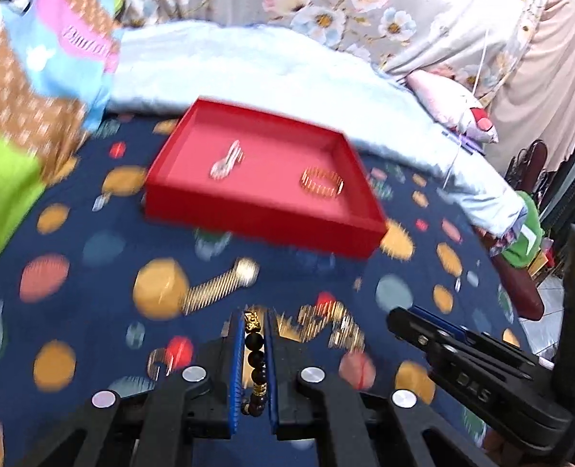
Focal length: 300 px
Guess how far the spot at pixel x=334, y=410 is from the lens. A rough figure will do.
roughly 64 millimeters
Which has the larger depth value, the spot at pixel x=234, y=79 or the spot at pixel x=378, y=242?
the spot at pixel x=234, y=79
Is the spot at pixel x=497, y=215 farther from the camera than the spot at pixel x=327, y=282, or is it the other way around?
the spot at pixel x=497, y=215
